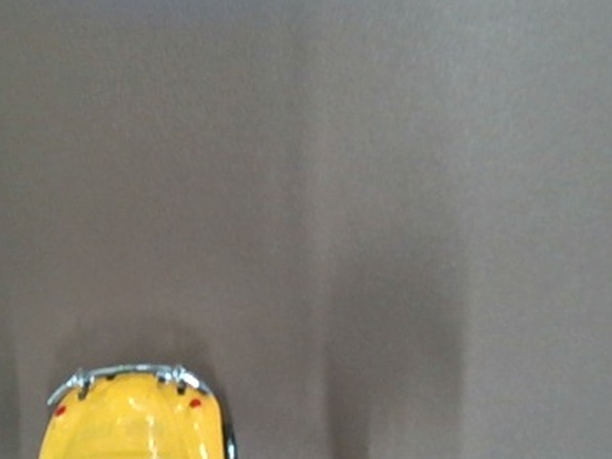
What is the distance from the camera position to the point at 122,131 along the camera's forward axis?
16.4cm

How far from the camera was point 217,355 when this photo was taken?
163 millimetres

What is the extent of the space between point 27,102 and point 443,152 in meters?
0.101

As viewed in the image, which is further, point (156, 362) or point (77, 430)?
point (156, 362)

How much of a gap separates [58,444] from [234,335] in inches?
1.90

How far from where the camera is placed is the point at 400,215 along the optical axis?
0.163 meters

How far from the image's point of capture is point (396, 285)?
0.162 m

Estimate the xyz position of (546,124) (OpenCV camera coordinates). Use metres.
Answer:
(0.054, -0.023, 0.162)

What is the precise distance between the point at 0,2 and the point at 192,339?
9.5 cm

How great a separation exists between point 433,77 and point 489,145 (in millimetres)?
20

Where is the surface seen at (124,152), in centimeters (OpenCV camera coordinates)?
(-4.4, -1.9, 16.3)

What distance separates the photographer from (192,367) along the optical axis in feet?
0.535

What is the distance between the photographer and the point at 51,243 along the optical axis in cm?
16.4

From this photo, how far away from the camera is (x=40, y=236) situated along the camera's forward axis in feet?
0.537

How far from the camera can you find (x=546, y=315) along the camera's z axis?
0.162m

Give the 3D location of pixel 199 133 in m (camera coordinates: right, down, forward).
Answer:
(-0.026, -0.023, 0.163)

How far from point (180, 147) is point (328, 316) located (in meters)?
0.054

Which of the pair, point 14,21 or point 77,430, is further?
point 14,21

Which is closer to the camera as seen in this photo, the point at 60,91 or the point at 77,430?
the point at 77,430

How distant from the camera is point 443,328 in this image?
0.162m

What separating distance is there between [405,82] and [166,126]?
0.057 meters
